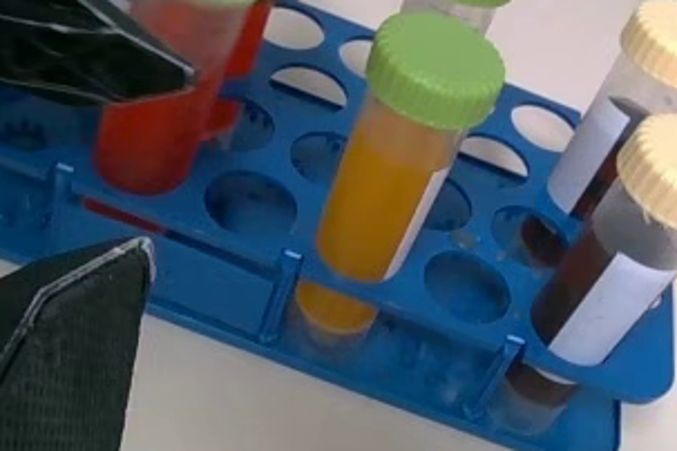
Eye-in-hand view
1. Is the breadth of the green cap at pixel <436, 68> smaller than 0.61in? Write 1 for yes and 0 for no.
0
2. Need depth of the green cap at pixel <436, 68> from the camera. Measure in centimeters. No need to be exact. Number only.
21
